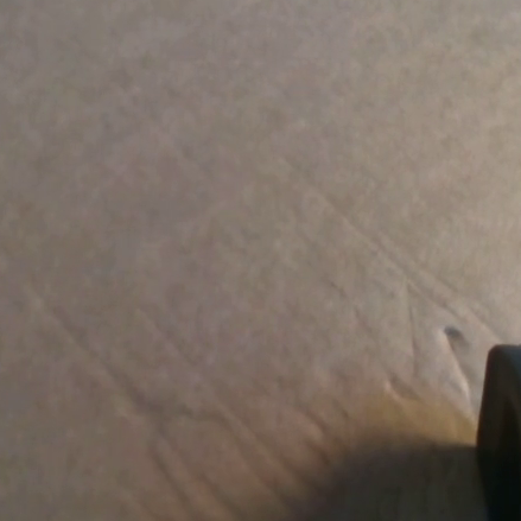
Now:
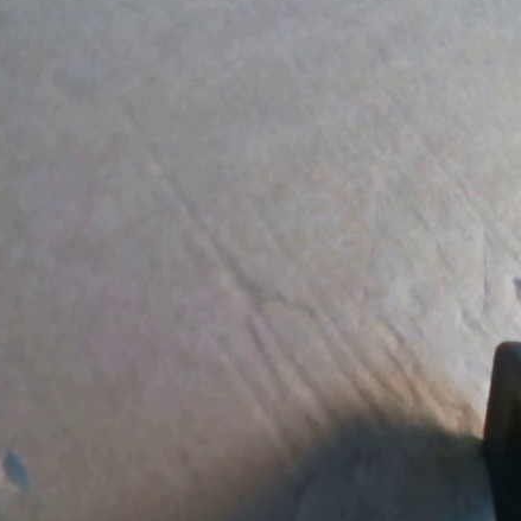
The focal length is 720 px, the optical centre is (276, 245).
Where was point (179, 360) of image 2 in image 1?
[78, 509]
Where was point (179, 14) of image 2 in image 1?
[52, 131]
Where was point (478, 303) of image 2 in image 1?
[408, 366]
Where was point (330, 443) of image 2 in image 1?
out of view
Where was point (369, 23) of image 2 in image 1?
[259, 90]
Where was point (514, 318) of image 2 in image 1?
[450, 373]
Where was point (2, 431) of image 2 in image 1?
out of view
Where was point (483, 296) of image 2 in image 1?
[413, 357]
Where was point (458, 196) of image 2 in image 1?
[374, 253]
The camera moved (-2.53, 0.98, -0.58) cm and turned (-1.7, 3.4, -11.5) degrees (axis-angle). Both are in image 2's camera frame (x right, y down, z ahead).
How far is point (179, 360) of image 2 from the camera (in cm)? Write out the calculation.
Same point in image 1: (78, 509)
Lens distortion: small
Without the rotation = (78, 509) rotated by (1.7, -3.4, 11.5) degrees = (-14, 441)
Parallax in x = -14 - 179 = -193 px
Pixels from centre = -14 - 276 = -290 px
Depth = (focal length * move right - pixels from centre * move ahead) / parallax = (720 * (-2.53) - (-290) * (-0.58)) / (-193) = (-1821.6 - 168.2) / (-193) = -1989.8 / (-193) = 10.3 cm
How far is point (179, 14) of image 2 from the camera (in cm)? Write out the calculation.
Same point in image 1: (52, 131)
Lens distortion: small
Without the rotation = (52, 131) rotated by (1.7, -3.4, 11.5) degrees = (33, 59)
Parallax in x = 33 - 179 = -146 px
Pixels from centre = 33 - 276 = -243 px
Depth = (focal length * move right - pixels from centre * move ahead) / parallax = (720 * (-2.53) - (-243) * (-0.58)) / (-146) = (-1821.6 - 140.94) / (-146) = -1962.54 / (-146) = 13.4 cm
